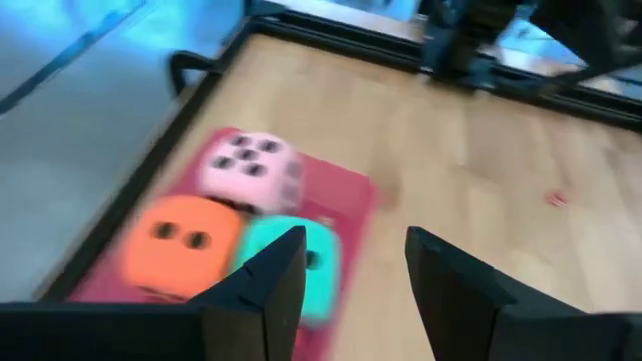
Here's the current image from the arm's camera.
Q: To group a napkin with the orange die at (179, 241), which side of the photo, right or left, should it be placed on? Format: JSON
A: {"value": "left"}
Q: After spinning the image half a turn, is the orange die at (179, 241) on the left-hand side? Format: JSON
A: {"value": "no"}
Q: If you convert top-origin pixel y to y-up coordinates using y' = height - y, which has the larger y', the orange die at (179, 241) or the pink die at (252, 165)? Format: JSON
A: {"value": "the pink die"}
